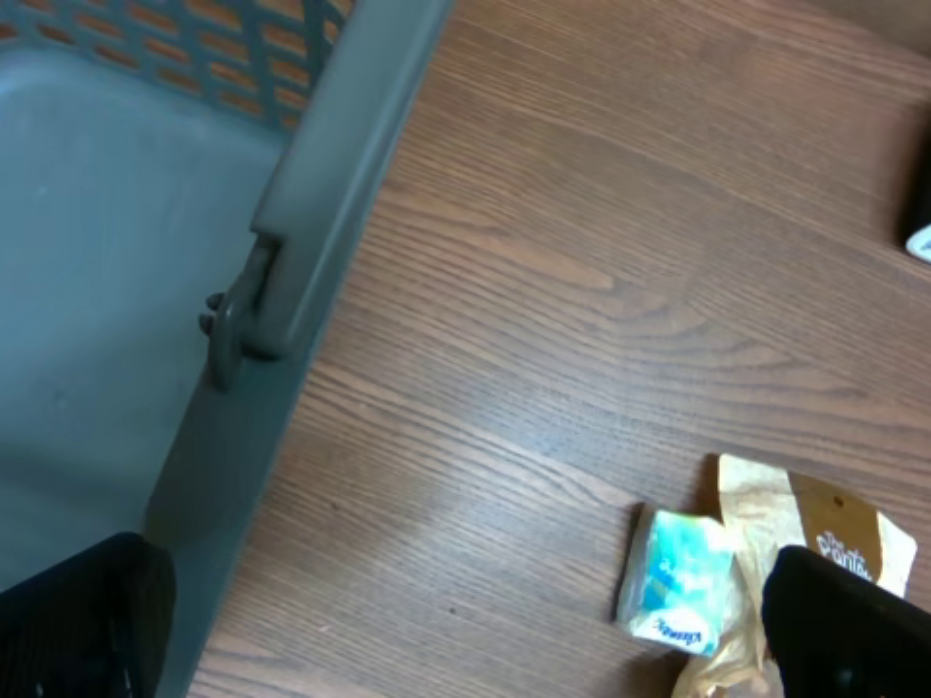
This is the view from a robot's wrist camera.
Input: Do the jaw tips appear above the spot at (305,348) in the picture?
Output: No.
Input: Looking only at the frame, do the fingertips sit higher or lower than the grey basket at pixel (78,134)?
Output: The fingertips are lower in the frame.
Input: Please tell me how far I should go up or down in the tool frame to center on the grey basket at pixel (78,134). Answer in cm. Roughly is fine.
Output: The up/down move of the end effector in its own frame that lines it up with the grey basket at pixel (78,134) is 3 cm up.
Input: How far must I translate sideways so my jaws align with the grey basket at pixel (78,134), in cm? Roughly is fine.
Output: That's 21 cm left.
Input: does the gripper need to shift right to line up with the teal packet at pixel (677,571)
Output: Yes
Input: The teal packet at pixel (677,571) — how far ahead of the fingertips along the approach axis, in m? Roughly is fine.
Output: That'd be 0.19 m.
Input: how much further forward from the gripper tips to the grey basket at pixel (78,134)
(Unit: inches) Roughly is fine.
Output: Around 12 in forward.
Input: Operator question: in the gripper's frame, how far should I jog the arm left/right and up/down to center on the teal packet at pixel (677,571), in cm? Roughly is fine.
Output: The gripper should go 12 cm right and 19 cm down.
